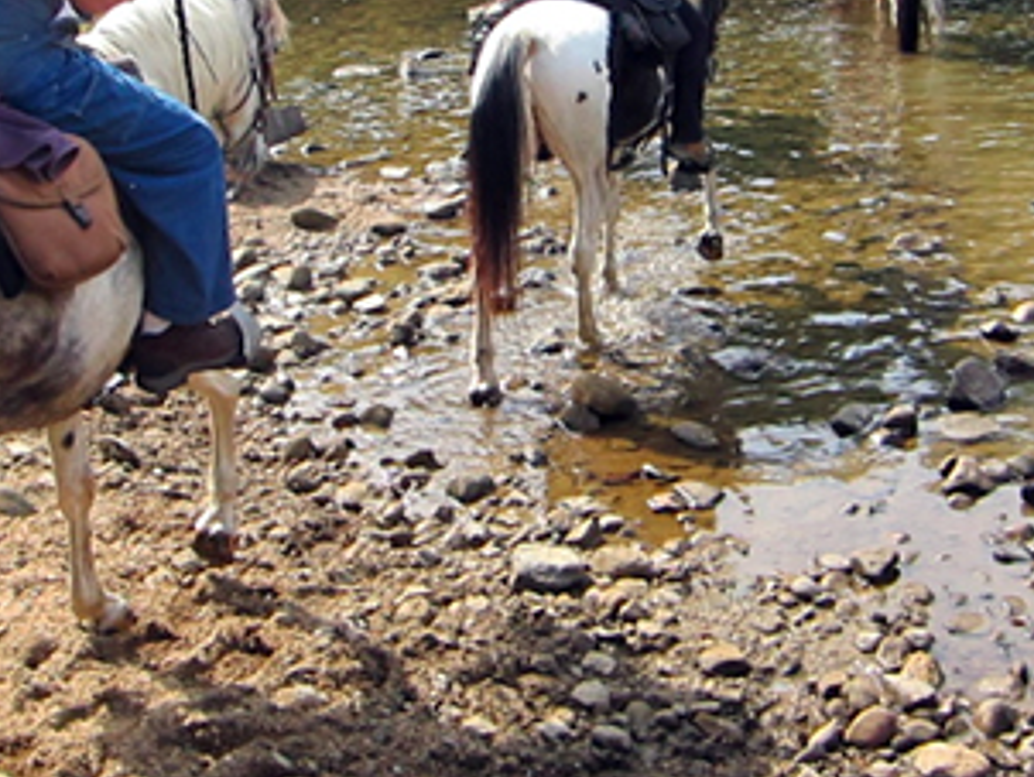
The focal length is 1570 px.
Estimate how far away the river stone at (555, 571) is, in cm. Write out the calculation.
Endpoints: (508, 568), (590, 568)
Physical size ≈ 26.9 cm
Apparent size = 590 - 508 = 82 px
Distance = focal length · physical size / apparent size = 1570 · 26.9 / 82 = 515.0 cm
